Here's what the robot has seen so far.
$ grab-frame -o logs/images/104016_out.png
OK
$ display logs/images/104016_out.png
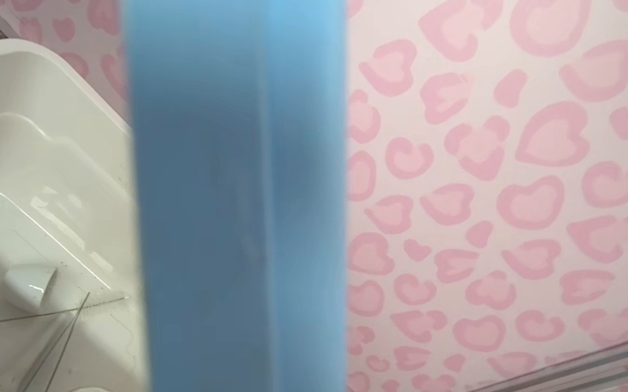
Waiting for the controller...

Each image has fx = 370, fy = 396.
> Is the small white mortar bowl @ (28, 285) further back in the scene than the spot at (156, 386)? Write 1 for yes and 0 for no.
1
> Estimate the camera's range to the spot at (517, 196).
Approx. 483 millimetres
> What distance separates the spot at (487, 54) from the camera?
Approx. 433 millimetres
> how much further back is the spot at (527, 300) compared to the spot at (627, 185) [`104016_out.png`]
Approx. 79 millimetres
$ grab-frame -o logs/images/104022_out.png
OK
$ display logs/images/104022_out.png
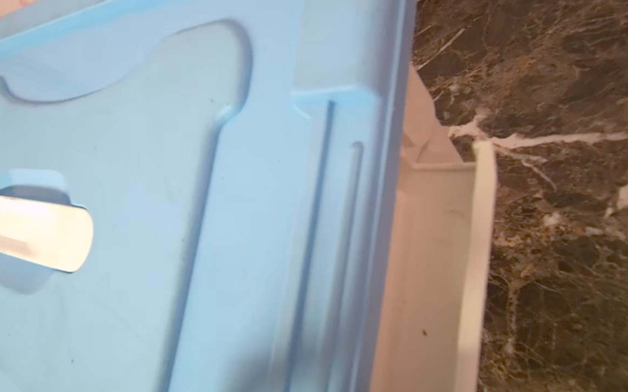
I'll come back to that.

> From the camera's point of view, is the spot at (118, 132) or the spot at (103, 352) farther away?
The spot at (118, 132)
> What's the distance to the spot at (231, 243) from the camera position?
Approx. 104 millimetres
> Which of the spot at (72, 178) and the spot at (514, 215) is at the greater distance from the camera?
The spot at (514, 215)
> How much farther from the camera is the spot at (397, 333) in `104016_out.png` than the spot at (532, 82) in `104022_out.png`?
346 millimetres
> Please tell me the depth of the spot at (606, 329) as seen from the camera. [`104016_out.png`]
Approx. 523 millimetres
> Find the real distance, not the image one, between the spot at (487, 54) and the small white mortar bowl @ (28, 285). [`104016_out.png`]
Approx. 522 millimetres
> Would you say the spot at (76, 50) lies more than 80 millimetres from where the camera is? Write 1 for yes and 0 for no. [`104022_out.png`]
1
